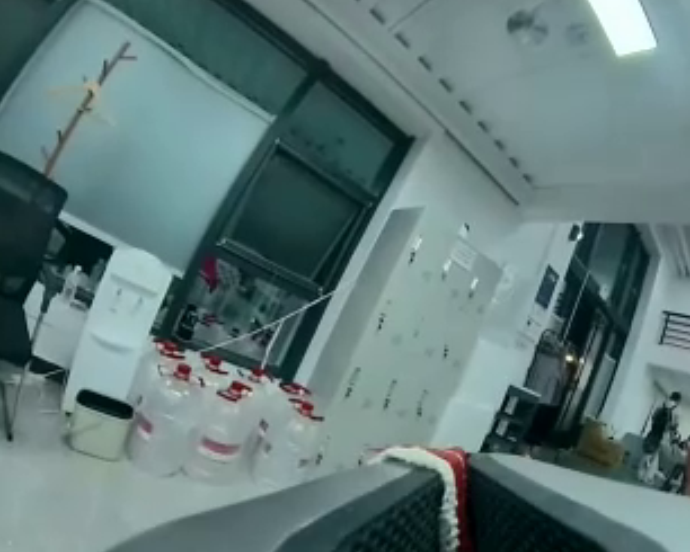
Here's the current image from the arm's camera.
**Question:** From where the camera stands, is the surface at (x=332, y=179) or the surface at (x=643, y=339) closer?
**Answer:** surface at (x=332, y=179)

**Question:** From where the camera stands, is the surface at (x=564, y=120) or the surface at (x=564, y=19) closer?
**Answer:** surface at (x=564, y=19)

**Question:** From where the camera stands, is the surface at (x=296, y=163) or the surface at (x=386, y=372) closer?
**Answer:** surface at (x=386, y=372)

**Question:** How far away from the viewer does the surface at (x=409, y=303) sit (centimeters)? Roughly is fine. Just the number.
**Answer:** 208

**Question:** How far is the surface at (x=564, y=120) to the surface at (x=409, y=303) (centimeters)? Roughly is fine. Just the number.
**Answer:** 172

**Question:** The surface at (x=564, y=19) is how far from the surface at (x=332, y=179) (centimeters)? Roughly is fine. Just the number.
**Answer:** 184

